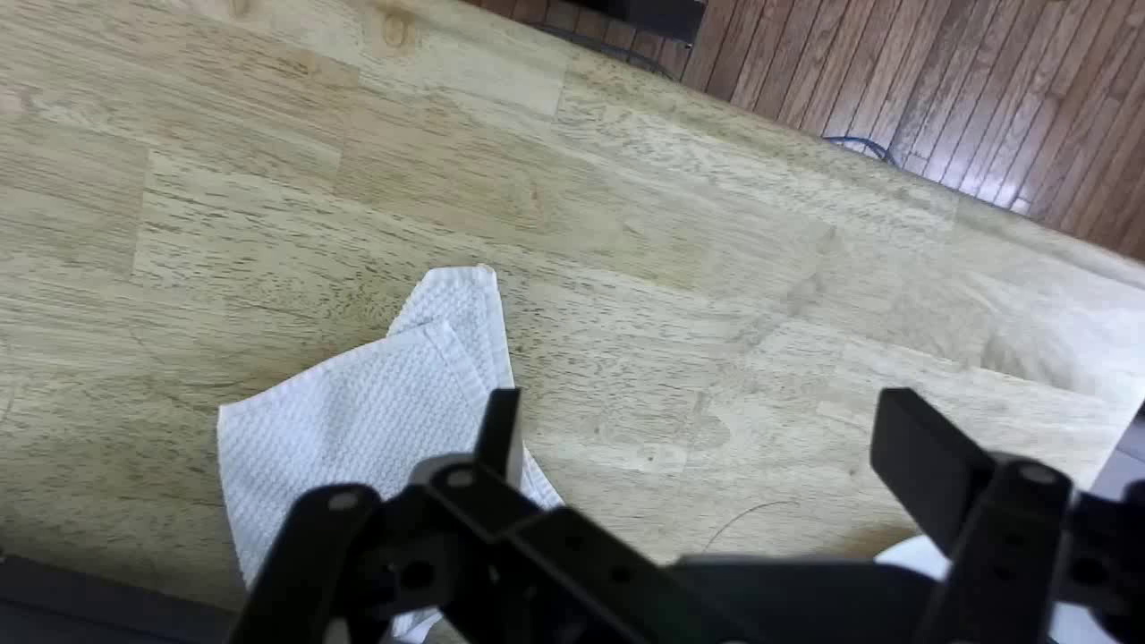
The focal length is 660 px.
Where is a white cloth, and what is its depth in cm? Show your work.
Position in the image: (379, 410)
Edges: (226, 506), (503, 326)
Size in pixels = √((503 - 226)² + (506 - 326)²) = 330 px
Real size ≈ 17.7 cm
Distance from the camera = focal length · real size / size in pixels = 660 · 17.7 / 330 = 35.4 cm
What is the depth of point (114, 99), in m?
0.300
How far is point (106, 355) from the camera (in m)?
0.336
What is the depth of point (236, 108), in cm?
31.3
